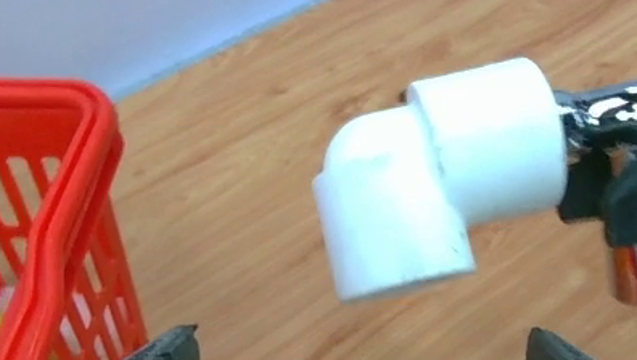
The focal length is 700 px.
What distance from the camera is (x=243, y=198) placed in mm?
575

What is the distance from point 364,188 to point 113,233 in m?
0.199

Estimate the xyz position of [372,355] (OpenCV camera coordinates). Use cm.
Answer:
(3.7, 12.0, 46.2)

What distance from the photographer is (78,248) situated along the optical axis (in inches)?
10.04

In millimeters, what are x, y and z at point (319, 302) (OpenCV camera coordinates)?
(1, 89, 497)

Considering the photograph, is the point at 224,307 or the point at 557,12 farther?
the point at 557,12

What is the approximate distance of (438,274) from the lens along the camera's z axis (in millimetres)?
146

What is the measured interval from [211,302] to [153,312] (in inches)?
1.65

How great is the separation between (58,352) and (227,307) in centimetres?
23.9

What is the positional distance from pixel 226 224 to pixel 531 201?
41.9cm

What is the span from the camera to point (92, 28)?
0.661 m

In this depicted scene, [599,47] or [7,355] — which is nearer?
[7,355]

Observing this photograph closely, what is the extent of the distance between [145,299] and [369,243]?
0.395 metres

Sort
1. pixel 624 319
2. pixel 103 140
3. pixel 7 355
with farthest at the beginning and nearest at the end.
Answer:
pixel 624 319
pixel 103 140
pixel 7 355

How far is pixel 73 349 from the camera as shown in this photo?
11.33 inches

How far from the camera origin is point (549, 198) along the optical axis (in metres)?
0.159

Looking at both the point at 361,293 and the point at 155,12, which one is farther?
the point at 155,12

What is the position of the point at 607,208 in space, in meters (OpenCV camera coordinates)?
(0.067, 0.006, 0.157)

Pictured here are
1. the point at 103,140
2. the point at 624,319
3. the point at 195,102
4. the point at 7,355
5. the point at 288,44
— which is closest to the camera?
the point at 7,355

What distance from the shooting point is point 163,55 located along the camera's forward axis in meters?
0.720

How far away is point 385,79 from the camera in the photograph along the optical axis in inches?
26.33

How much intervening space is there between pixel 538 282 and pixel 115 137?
0.328 meters

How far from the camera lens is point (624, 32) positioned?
0.690m
